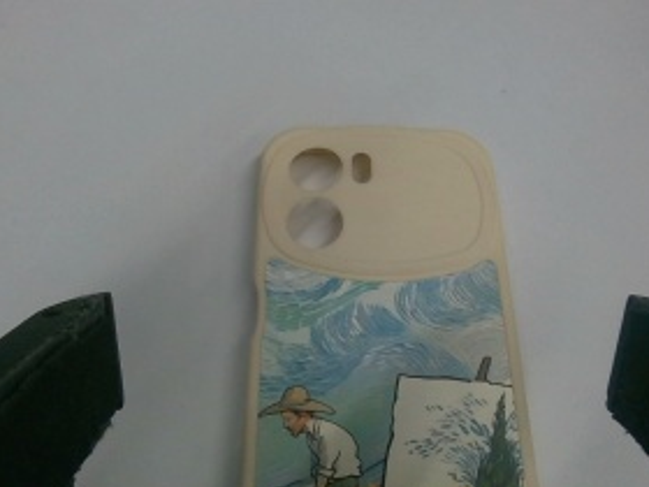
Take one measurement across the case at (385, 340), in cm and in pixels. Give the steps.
Real size ≈ 8.1 cm
Endpoints: (256, 340), (515, 340)
Size in the image = 515 - 256 = 259 px
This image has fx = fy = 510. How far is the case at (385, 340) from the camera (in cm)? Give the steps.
Depth = focal length · real size / size in the image = 510 · 8.1 / 259 = 15.9 cm
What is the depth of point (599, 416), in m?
0.159
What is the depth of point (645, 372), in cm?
7.5
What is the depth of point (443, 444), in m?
0.145
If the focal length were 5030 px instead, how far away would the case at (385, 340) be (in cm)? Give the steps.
Depth = focal length · real size / size in the image = 5030 · 8.1 / 259 = 157.3 cm
